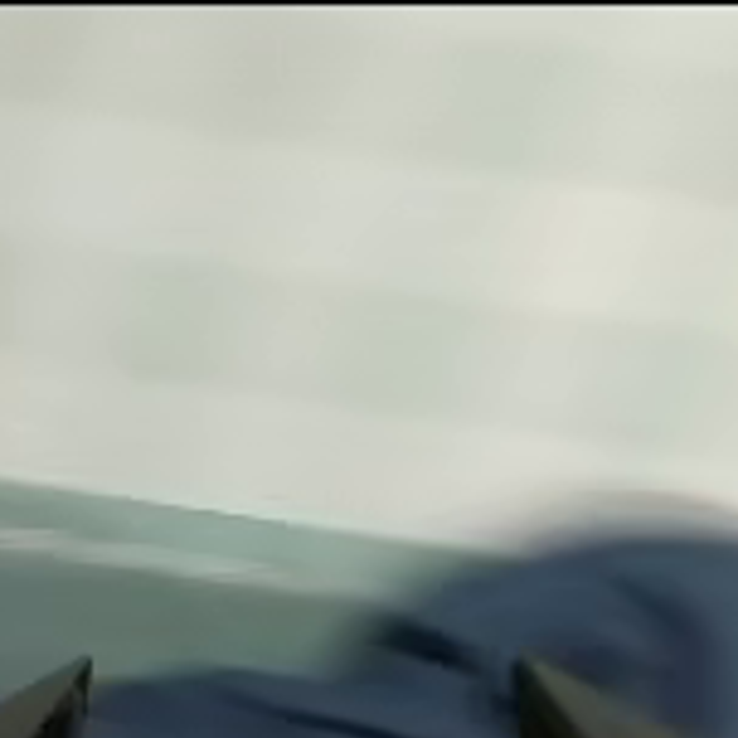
(1) The spot at pixel 177,94 is how far from the camera (cm)? No need to be exact. Reply in plain English.
Solution: 36 centimeters or so.
(2) The spot at pixel 240,206 is how far from the camera (cm)? No need to be exact. Reply in plain English.
Solution: 36 centimeters or so.
(3) The spot at pixel 337,439 is how far from the camera (cm)? No need to be exact. Reply in plain English.
Solution: 37 centimeters or so.
